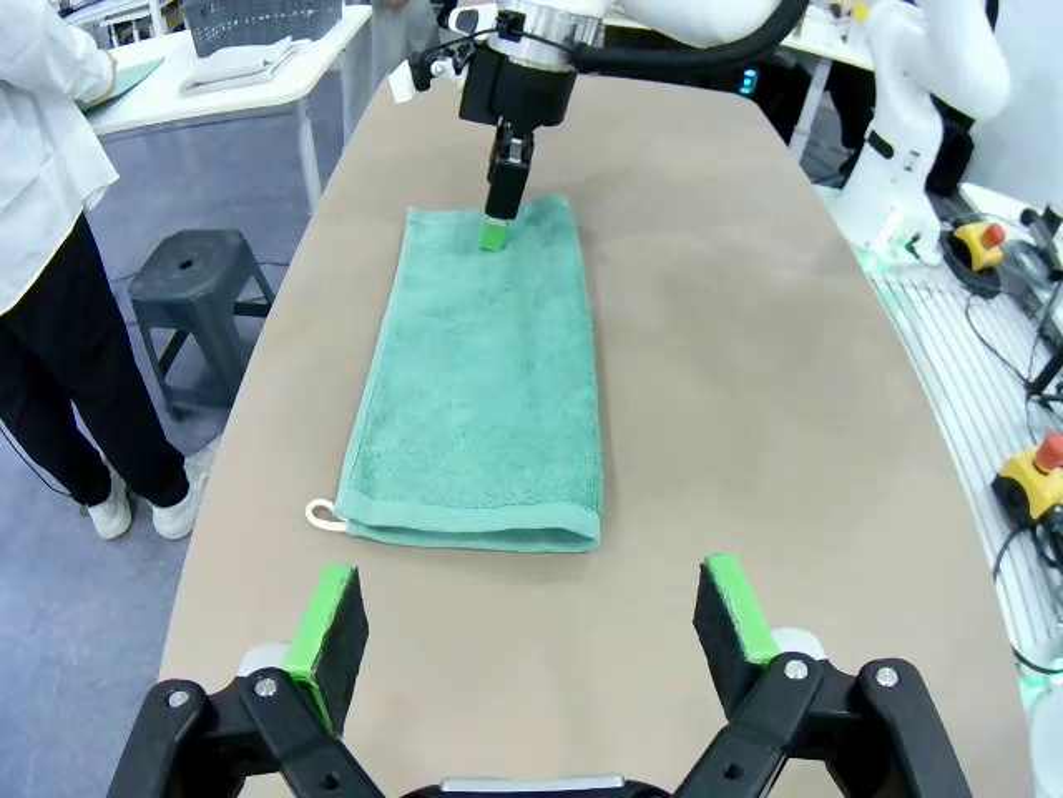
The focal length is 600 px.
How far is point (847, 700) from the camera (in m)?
0.087
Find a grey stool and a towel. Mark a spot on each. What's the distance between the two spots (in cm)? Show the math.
Grey stool: at (193, 281), depth ≈ 120.4 cm
Towel: at (484, 384), depth ≈ 45.3 cm
Difference across the image ≈ 78.1 cm
Depth difference = 120.4 − 45.3 = 75.1 cm
Distance = √(difference across the image² + depth difference²) = √(78.1² + 75.1²) = 108.3 cm
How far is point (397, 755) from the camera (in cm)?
29.0
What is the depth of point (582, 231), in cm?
58.5
